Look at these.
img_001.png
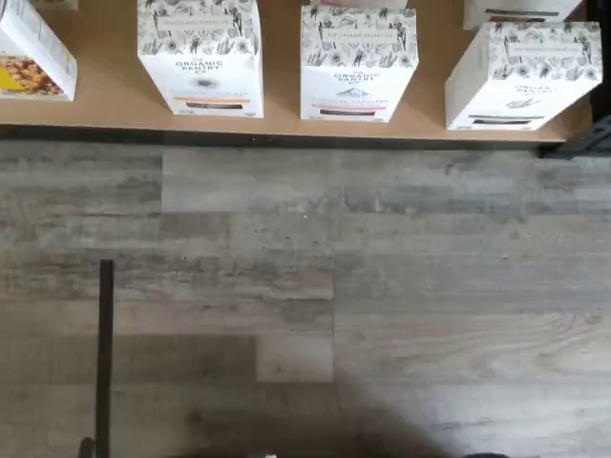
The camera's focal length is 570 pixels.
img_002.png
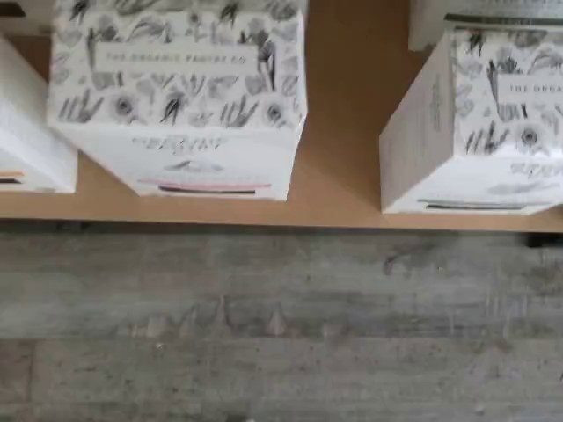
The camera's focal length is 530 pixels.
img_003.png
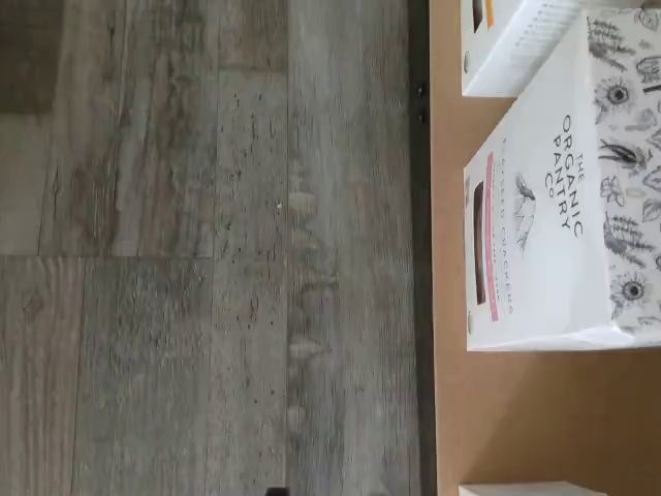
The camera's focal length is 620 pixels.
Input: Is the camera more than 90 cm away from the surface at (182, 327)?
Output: No
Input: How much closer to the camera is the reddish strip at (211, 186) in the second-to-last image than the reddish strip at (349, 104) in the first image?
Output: 33.3 cm
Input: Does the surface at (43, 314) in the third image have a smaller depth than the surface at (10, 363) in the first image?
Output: Yes
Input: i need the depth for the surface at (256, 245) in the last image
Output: 45.4 cm
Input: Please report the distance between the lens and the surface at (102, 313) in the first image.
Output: 80.1 cm
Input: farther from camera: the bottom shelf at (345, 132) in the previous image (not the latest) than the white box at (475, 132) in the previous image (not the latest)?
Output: Yes
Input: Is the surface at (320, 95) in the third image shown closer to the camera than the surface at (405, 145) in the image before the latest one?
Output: No
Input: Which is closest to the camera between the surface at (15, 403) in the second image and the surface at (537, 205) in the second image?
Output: The surface at (537, 205) in the second image
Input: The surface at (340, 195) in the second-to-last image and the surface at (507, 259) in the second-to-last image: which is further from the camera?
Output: The surface at (507, 259) in the second-to-last image
